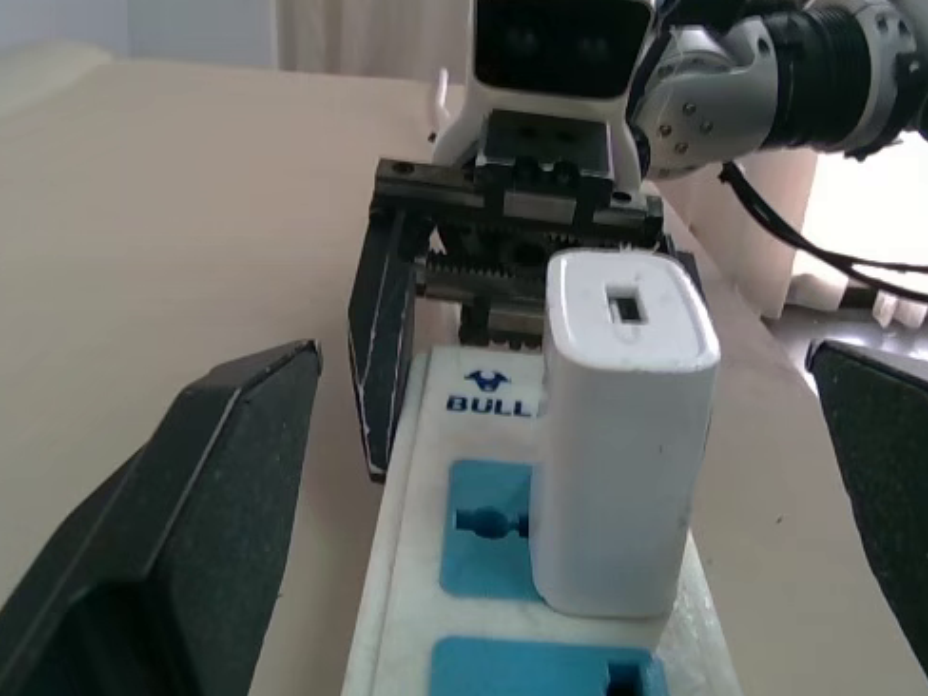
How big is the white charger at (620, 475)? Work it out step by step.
Real size: about 6.1 cm
Edges: (609, 616), (639, 252)
Size in the image = sqrt((639 - 609)^2 + (616 - 252)^2) = 365 px
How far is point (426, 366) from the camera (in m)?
0.182
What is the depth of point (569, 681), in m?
0.108
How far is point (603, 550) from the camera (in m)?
0.116
